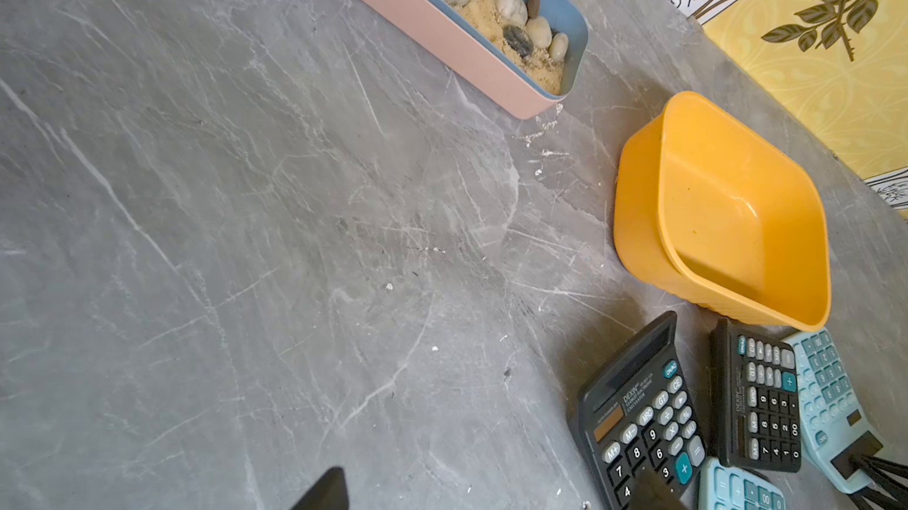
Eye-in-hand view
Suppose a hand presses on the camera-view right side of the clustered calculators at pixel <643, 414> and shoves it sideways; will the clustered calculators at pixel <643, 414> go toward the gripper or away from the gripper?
Toward the gripper.
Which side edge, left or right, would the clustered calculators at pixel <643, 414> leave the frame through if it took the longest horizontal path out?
Left.
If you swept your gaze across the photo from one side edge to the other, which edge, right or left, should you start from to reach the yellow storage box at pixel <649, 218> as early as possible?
Right.
